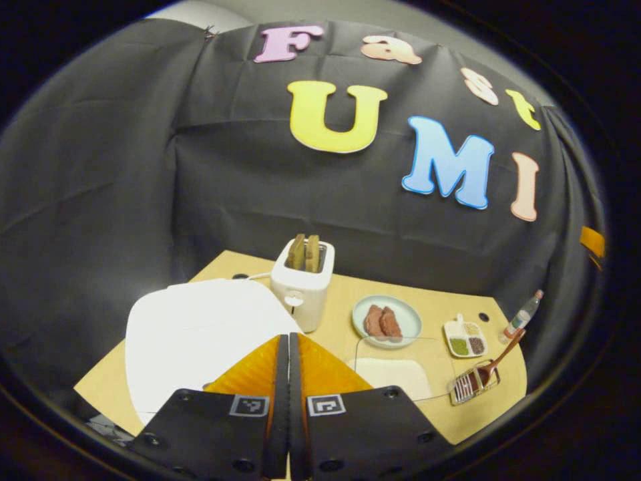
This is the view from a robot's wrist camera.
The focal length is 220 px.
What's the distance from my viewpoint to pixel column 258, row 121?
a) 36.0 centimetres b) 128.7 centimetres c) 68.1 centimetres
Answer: c) 68.1 centimetres
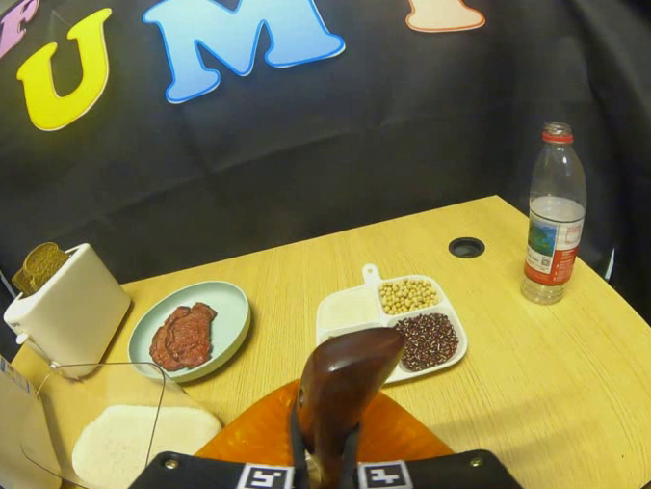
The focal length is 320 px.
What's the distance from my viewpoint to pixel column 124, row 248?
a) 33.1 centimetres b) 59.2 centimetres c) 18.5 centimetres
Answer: b) 59.2 centimetres
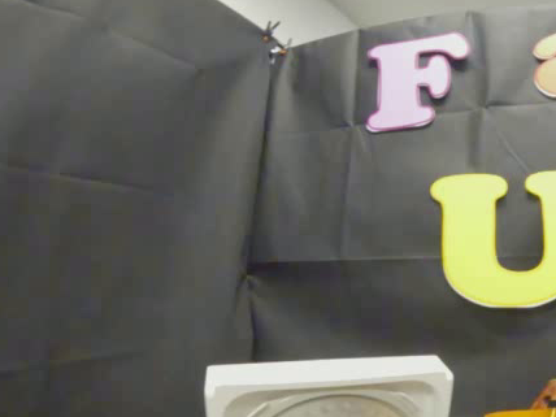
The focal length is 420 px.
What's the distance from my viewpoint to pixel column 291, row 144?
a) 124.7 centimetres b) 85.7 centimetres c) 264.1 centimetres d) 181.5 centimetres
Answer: a) 124.7 centimetres
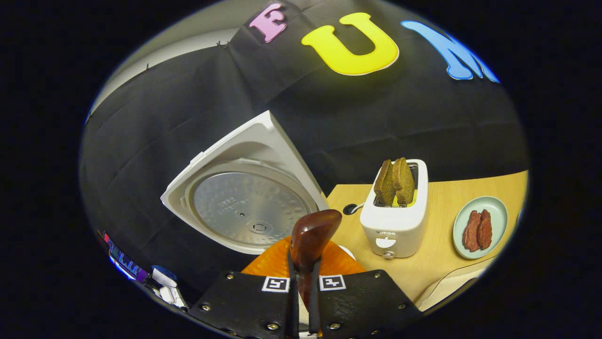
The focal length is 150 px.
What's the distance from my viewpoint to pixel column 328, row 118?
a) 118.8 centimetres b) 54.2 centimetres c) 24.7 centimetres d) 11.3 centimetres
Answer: b) 54.2 centimetres
